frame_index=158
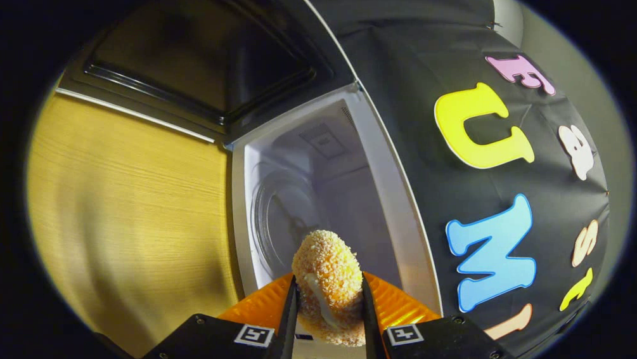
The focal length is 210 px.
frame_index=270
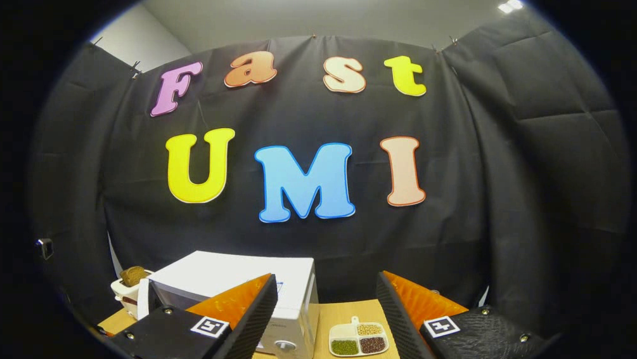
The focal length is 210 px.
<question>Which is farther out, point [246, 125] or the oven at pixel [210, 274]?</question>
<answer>point [246, 125]</answer>
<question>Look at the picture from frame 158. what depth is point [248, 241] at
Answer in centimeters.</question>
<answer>23.9</answer>
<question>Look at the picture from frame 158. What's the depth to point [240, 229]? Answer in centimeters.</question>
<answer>24.9</answer>
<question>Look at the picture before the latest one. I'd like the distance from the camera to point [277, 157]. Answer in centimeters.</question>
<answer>33.9</answer>
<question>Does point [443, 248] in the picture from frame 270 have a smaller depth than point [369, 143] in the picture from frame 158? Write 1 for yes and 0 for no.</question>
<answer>0</answer>
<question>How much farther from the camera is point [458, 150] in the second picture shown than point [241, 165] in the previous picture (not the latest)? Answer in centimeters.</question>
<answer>40.4</answer>
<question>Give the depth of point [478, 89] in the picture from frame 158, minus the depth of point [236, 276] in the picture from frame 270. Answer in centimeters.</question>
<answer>6.1</answer>
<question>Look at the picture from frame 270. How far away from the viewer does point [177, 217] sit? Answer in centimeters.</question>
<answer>68.5</answer>
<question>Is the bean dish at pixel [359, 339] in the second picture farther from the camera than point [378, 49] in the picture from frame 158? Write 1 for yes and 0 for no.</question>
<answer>0</answer>
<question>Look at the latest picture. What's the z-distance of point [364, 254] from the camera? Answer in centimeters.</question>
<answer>70.5</answer>
